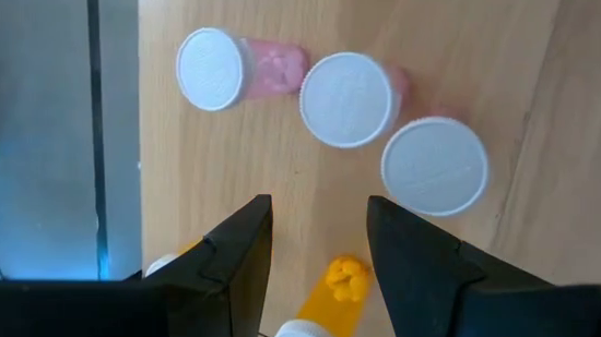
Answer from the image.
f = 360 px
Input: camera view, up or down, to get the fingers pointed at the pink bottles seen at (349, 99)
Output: To point right at the pink bottles seen at (349, 99), the image-frame shift for the gripper is up.
